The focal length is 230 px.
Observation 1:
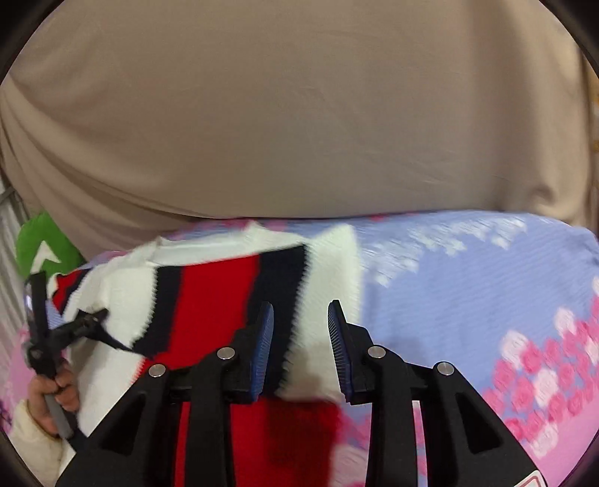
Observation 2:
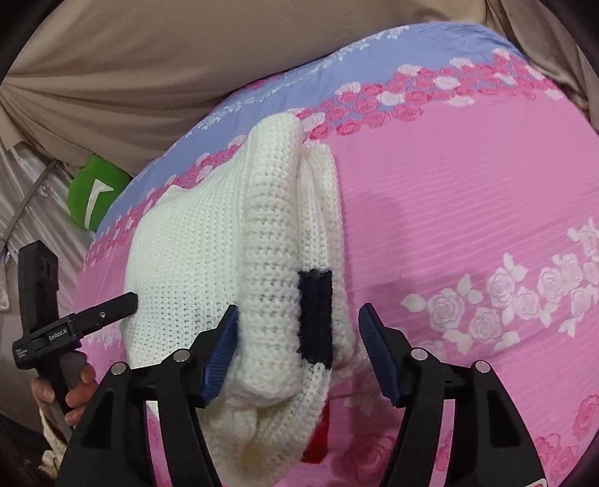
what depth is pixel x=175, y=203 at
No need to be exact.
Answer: It's 185 millimeters away.
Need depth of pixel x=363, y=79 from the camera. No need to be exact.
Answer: Approximately 250 millimeters.
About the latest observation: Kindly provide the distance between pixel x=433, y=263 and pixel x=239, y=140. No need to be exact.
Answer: Around 328 millimeters.
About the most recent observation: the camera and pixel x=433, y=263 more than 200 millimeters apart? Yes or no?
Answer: no
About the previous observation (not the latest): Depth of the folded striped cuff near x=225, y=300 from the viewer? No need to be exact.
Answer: The depth is 250 millimeters.
